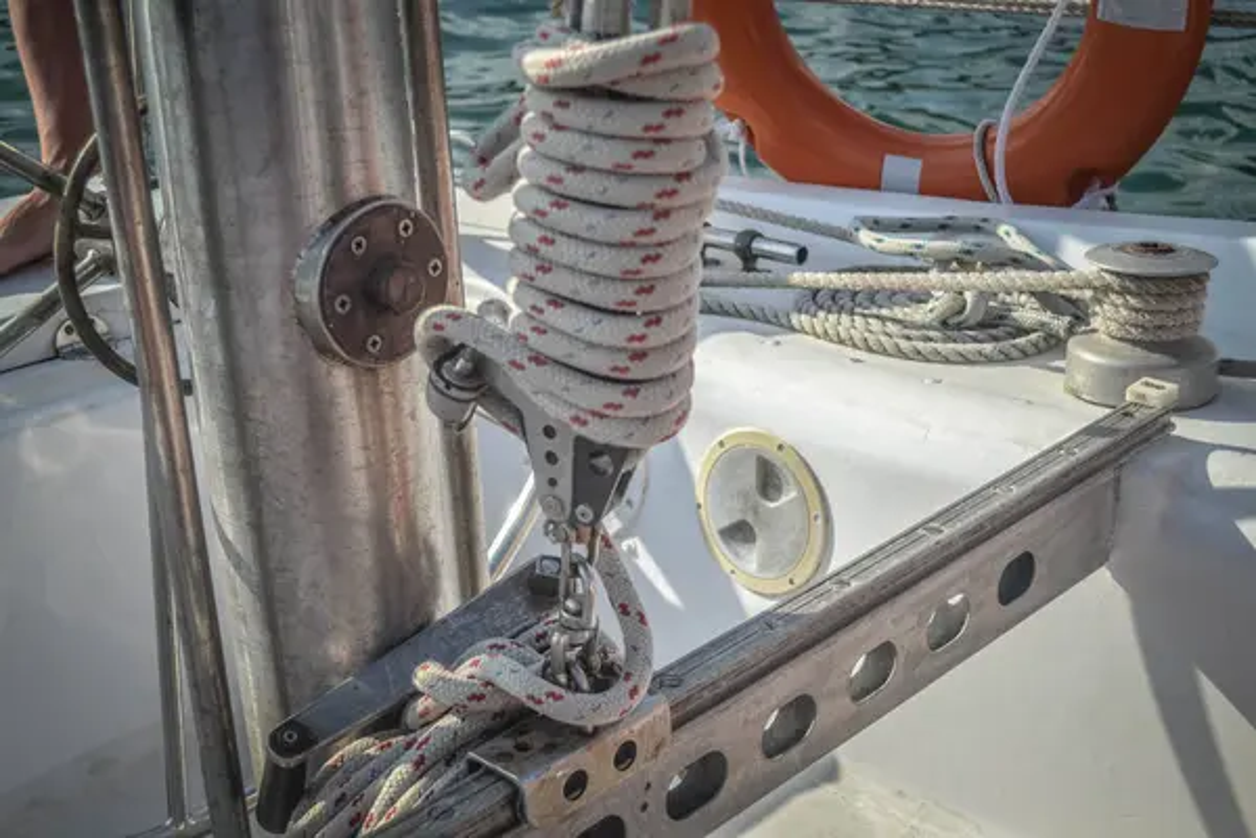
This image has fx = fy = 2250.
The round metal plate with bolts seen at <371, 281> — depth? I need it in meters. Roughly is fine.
1.6 metres
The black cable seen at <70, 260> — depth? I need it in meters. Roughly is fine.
1.9 metres
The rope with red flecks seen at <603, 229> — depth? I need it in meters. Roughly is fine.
1.5 metres
